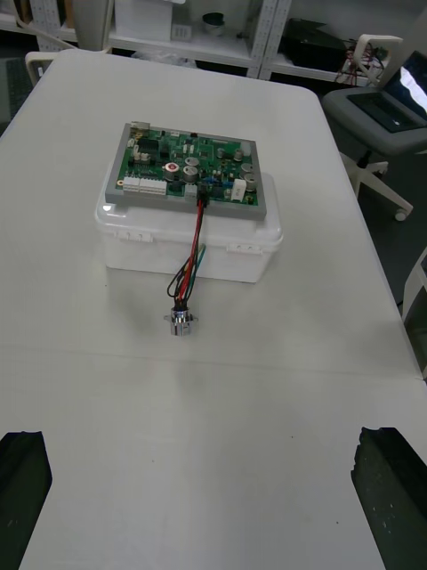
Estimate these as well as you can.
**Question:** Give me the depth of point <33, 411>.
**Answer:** Approx. 38.8 cm

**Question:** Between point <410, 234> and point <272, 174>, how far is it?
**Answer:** Approx. 134.5 cm

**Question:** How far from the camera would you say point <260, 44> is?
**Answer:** Approx. 236.3 cm

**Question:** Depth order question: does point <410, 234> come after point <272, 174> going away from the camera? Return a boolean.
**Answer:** True

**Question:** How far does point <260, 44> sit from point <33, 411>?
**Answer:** Approx. 271.2 cm

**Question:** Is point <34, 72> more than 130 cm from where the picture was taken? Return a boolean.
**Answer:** False

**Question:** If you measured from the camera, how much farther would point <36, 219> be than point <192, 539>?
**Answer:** Approx. 22.0 cm

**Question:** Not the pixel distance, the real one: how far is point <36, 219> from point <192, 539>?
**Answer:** Approx. 49.2 cm

